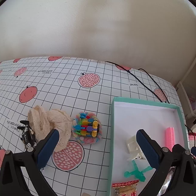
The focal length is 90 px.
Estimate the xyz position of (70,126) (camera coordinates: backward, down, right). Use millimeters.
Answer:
(-172, 57, -54)

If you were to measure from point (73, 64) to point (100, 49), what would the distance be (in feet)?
0.485

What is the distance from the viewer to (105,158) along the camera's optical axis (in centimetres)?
15.5

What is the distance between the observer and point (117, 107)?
223 millimetres

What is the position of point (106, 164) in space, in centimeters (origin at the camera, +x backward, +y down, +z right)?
(-14.7, 12.9, 1.7)

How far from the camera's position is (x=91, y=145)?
0.169 metres

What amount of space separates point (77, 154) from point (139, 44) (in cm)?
43.9

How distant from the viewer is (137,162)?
5.78 inches

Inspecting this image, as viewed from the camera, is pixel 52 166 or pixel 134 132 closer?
pixel 52 166

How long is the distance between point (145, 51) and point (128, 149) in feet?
1.275

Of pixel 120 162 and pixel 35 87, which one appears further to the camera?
pixel 35 87

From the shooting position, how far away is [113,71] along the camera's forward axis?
31.8 cm

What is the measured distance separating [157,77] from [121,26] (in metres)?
0.259

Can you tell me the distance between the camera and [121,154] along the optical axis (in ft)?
0.518

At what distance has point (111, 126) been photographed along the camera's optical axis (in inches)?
7.60

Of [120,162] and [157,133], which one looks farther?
[157,133]

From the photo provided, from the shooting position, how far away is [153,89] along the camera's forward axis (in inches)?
11.33
